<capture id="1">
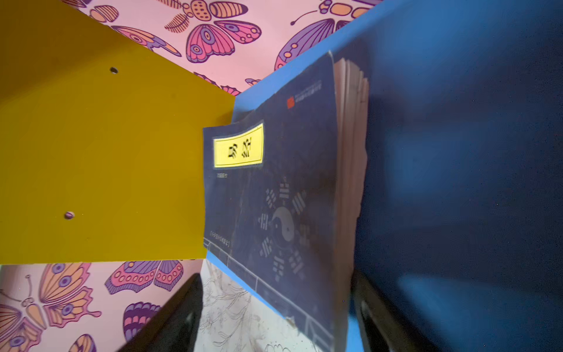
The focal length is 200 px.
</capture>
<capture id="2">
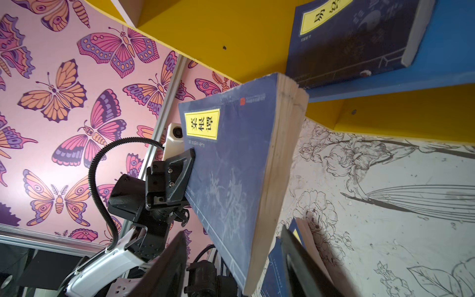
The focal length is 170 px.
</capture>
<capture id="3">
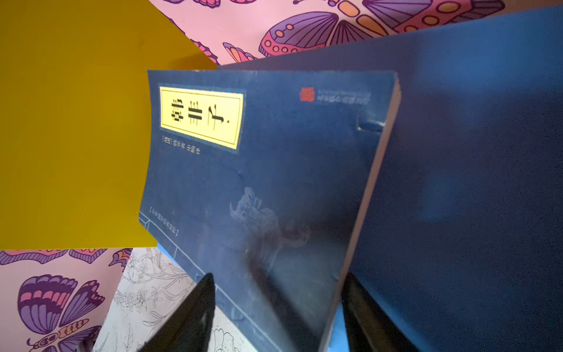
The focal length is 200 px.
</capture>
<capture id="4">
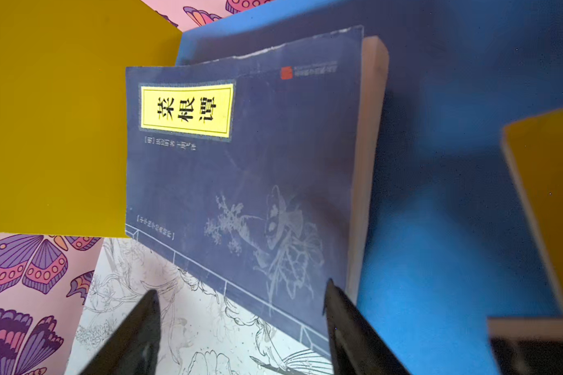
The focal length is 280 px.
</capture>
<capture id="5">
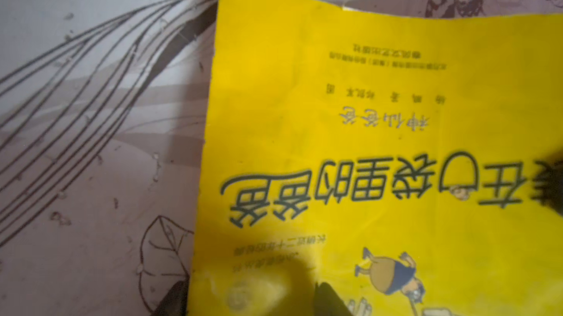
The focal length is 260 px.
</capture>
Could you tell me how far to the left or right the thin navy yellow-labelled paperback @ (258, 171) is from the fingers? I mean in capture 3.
left: 0.8 cm
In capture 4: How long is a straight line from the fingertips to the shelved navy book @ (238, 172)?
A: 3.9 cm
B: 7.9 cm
B
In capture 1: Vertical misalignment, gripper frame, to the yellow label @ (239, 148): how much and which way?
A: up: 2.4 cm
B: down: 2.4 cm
A
